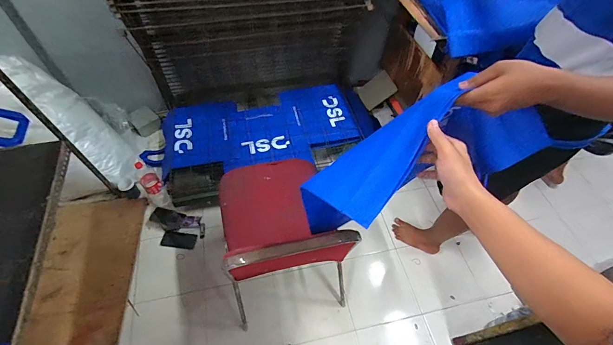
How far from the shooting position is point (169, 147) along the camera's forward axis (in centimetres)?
173.4

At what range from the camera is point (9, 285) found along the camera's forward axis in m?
1.047

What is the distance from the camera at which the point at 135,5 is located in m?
1.386

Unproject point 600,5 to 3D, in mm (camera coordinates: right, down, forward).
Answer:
(577, -328, 627)

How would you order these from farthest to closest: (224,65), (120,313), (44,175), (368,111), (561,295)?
(368,111), (224,65), (120,313), (44,175), (561,295)

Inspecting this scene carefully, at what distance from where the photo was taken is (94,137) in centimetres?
159.1

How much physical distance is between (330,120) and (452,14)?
0.779m

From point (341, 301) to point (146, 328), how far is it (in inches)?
32.52

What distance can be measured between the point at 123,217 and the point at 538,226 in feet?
7.608

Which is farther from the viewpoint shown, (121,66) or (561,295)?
(121,66)

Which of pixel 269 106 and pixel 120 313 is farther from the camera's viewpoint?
pixel 269 106

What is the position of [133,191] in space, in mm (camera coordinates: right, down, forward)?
(-912, 99, 1684)

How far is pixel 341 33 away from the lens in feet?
5.918

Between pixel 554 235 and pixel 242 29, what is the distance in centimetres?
210.4

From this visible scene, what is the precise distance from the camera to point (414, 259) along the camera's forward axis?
148.7 cm

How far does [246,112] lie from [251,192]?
81.2cm

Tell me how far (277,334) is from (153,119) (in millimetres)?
1437

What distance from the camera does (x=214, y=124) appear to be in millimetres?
1805

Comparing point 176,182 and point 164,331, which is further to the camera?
point 176,182

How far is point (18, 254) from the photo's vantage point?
1.108 meters

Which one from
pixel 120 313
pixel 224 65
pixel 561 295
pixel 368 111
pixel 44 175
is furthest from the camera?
pixel 368 111

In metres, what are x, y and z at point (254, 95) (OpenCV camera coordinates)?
(-0.322, -0.477, 1.969)

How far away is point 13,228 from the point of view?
3.655 feet
